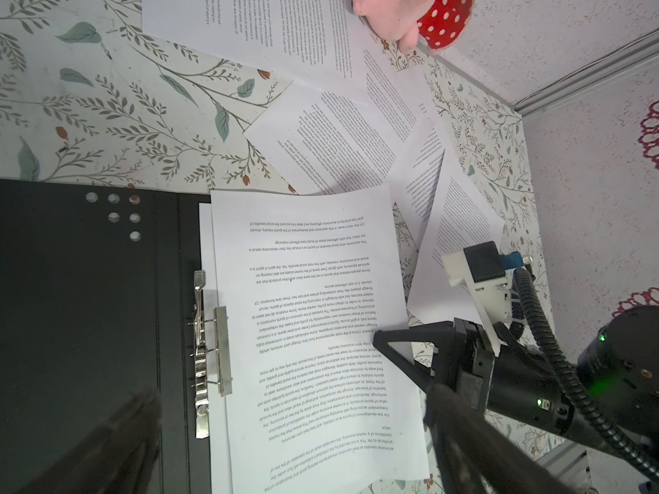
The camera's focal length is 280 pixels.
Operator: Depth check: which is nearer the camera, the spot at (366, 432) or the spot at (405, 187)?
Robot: The spot at (366, 432)
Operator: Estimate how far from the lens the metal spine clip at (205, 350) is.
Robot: 236 millimeters
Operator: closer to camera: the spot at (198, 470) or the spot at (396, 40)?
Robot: The spot at (198, 470)
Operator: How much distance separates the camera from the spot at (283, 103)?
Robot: 330 millimeters
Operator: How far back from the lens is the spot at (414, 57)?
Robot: 517 millimeters
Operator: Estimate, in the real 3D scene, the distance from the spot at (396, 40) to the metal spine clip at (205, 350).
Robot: 540 millimeters
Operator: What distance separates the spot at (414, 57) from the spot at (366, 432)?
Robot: 565 millimeters
